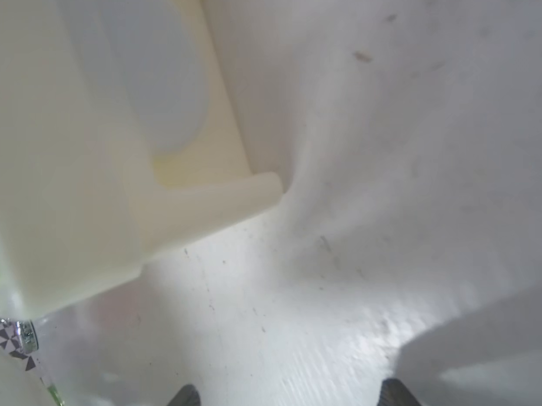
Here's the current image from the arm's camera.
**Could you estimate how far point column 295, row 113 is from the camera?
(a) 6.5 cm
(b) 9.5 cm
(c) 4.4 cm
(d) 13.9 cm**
(b)

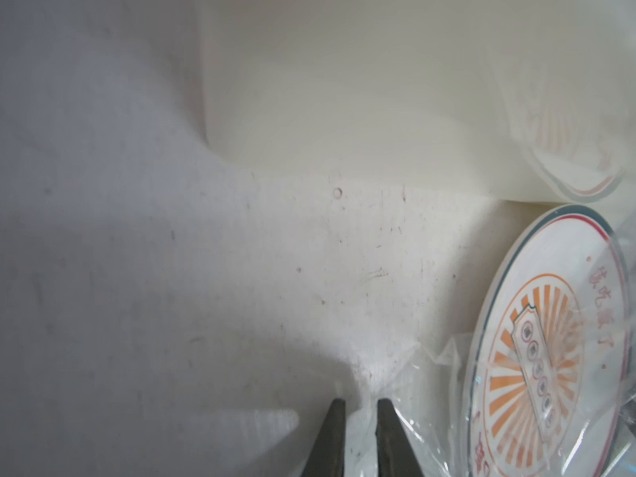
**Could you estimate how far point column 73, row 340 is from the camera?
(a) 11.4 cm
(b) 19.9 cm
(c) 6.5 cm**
(c)

